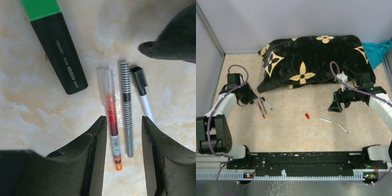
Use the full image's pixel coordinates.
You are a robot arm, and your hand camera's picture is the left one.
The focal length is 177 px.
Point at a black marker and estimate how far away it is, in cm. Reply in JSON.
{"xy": [63, 57], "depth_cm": 16.2}
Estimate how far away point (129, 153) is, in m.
0.25
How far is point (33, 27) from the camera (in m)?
0.15
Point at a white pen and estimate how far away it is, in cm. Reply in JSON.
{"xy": [144, 95], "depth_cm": 21.4}
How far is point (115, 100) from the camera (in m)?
0.21
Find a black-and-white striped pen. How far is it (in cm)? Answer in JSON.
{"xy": [127, 102], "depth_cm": 21.3}
